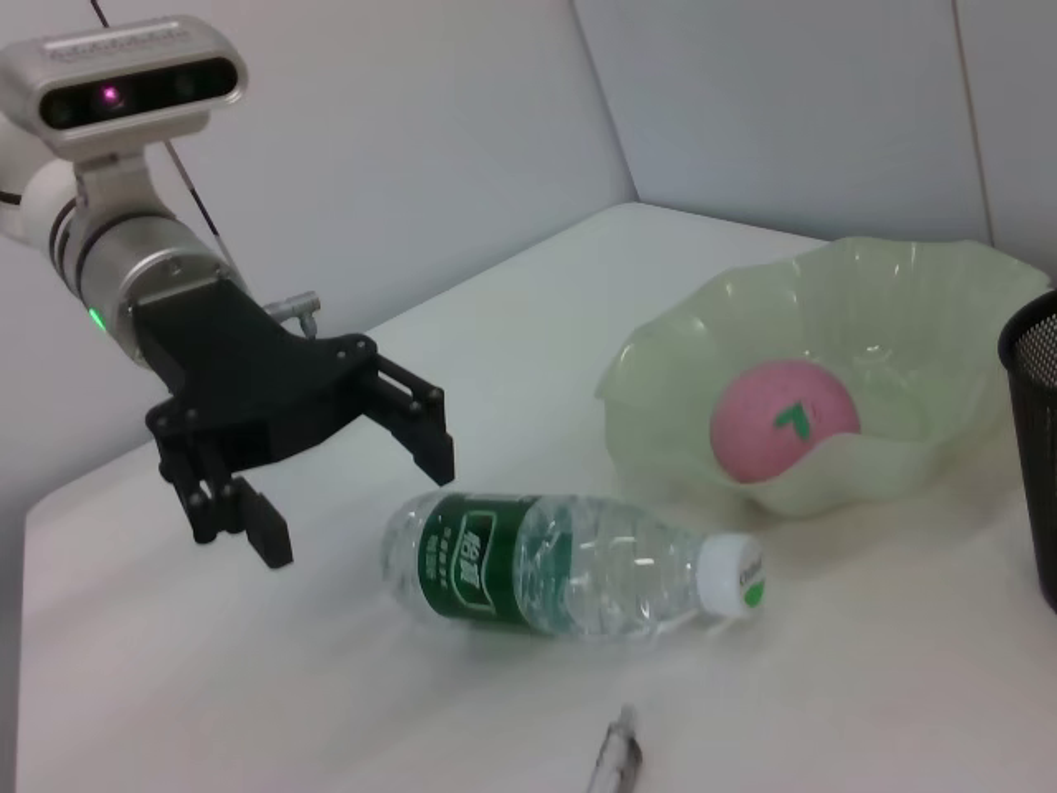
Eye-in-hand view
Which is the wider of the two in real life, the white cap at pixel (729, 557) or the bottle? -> bottle
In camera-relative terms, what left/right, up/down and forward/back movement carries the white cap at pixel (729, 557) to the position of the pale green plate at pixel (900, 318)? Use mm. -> right by 121, then up by 105, then forward by 153
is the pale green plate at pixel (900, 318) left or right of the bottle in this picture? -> right
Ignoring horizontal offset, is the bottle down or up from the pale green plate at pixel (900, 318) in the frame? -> down
